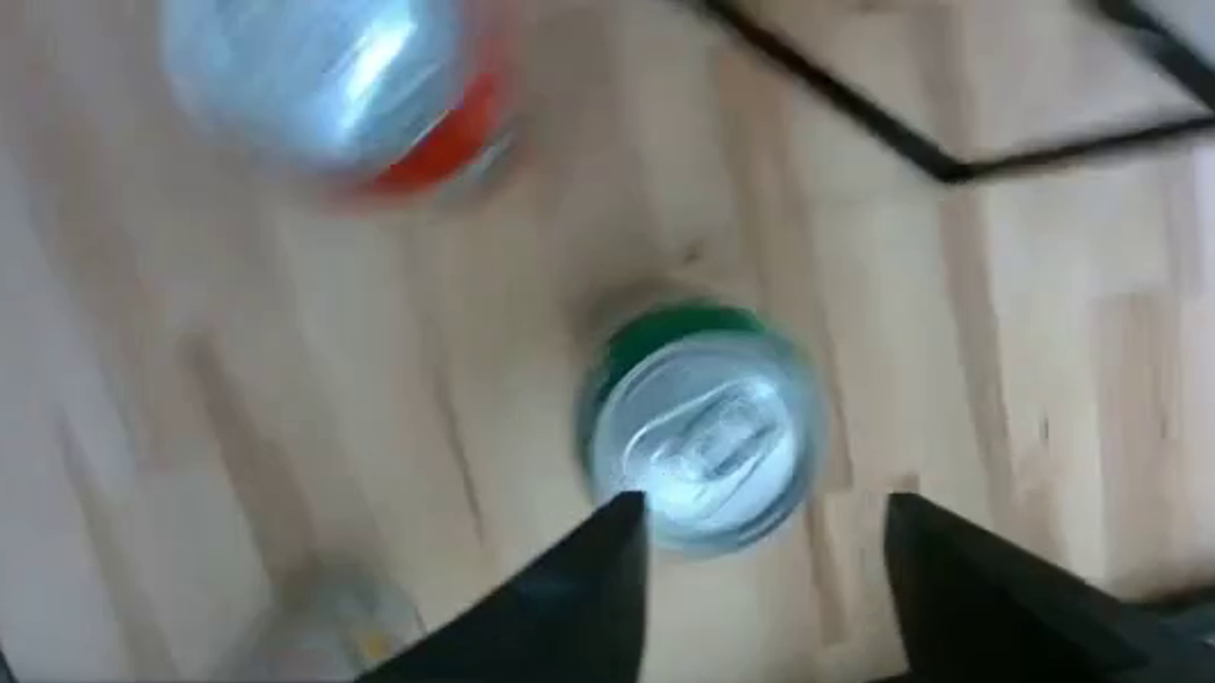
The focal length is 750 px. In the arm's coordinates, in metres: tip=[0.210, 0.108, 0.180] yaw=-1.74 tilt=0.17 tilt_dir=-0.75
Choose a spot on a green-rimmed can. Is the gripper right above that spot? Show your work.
Green-rimmed can: at (702, 398)
Going straight down, the gripper lands at: (733, 418)
Error right in the picture ≈ -0.008 m
Error up in the picture ≈ 0.005 m
Picture right, in the arm's axes = (cos(yaw), sin(yaw)) = (cos(-1.74), sin(-1.74)) = (-0.168, -0.986)
Picture up, in the arm's axes = (-sin(yaw), cos(yaw)) = (0.986, -0.168)
Move = error right × picture right + error up × picture up = -0.008 × (-0.168, -0.986) + 0.005 × (0.986, -0.168) = (0.006, 0.007) m
Goal = tip + move = (0.210, 0.108) + (0.006, 0.007) = (0.216, 0.115) m
Distance to move = √(0.006² + 0.007²) = 0.009 m
Lined up (within 0.02 m)? 0.009 < 0.02, so yes
